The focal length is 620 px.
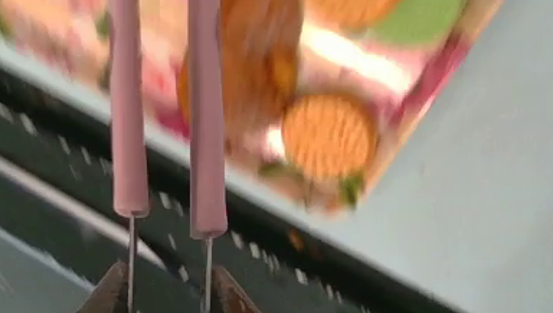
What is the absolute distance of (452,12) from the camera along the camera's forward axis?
281mm

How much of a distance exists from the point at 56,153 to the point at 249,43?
7.37 inches

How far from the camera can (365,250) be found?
1.226 feet

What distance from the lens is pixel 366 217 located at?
36.1 cm

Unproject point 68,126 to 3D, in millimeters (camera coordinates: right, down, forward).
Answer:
(-143, -21, 414)

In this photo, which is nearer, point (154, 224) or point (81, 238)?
point (154, 224)

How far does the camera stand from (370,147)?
1.063 feet

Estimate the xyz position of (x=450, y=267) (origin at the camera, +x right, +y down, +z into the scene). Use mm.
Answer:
(94, 62, 360)

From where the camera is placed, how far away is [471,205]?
337mm

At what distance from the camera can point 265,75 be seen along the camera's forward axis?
31.5 centimetres

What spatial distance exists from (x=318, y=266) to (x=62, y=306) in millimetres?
241

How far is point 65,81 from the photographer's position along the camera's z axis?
0.384 metres

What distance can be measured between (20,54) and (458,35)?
0.852ft

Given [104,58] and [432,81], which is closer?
[432,81]

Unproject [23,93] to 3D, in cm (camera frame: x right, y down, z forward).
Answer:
(-17.4, -4.5, 41.1)

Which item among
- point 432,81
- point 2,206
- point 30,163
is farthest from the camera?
point 2,206

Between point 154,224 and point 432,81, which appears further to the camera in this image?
point 154,224

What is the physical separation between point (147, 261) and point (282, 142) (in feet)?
0.520

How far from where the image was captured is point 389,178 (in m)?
0.345

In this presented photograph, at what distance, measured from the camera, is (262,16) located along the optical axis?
0.987 ft

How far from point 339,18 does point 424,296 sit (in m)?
0.185

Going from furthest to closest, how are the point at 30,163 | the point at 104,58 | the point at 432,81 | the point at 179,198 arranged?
the point at 30,163 > the point at 179,198 > the point at 104,58 > the point at 432,81
